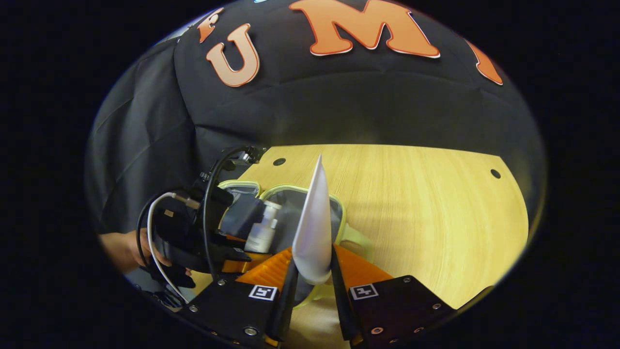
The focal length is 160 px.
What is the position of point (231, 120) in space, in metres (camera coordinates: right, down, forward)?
(-0.366, -0.304, 0.600)

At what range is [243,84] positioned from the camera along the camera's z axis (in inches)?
16.98

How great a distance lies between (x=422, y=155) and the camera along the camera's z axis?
43.4cm

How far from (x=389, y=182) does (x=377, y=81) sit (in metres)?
0.323

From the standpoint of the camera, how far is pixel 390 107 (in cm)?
37.3

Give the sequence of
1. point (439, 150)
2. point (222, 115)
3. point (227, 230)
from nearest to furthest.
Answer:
point (227, 230)
point (439, 150)
point (222, 115)

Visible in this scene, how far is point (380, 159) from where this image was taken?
1.543ft

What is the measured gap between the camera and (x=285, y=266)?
0.101 meters

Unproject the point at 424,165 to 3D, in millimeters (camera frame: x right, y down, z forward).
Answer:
(360, -52, 401)

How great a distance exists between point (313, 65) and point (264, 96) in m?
0.219

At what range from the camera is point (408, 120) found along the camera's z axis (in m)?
0.382

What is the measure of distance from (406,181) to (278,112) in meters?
0.494

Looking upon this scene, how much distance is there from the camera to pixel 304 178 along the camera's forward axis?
487mm

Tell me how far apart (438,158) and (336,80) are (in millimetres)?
438

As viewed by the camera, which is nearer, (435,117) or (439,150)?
(435,117)

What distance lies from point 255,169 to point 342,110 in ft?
1.360

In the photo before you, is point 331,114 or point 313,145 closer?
point 331,114

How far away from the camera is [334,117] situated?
47.1 cm

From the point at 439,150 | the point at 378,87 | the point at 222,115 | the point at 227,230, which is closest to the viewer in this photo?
the point at 227,230

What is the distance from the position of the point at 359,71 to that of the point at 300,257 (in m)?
0.466

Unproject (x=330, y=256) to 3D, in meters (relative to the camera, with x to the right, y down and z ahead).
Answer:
(0.016, 0.074, 0.117)

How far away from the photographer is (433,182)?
344mm

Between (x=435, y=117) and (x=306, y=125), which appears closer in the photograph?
(x=435, y=117)
